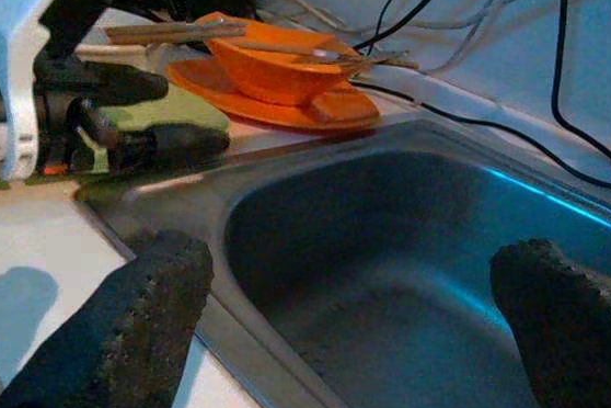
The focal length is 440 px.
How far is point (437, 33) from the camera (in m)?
0.543
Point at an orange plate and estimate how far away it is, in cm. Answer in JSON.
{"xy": [339, 109], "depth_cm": 46.7}
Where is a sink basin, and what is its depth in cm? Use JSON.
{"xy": [352, 314], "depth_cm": 45.6}
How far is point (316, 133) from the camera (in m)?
0.418
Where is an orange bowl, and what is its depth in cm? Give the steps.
Location: (274, 78)
Edges: (211, 51), (346, 77)
Apparent size = sqrt((346 - 211)**2 + (77 - 51)**2) = 137 px
Physical size ~ 12.9 cm
Distance = focal length * physical size / apparent size = 440 * 12.9 / 137 = 41.4 cm
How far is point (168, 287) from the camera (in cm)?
7.7
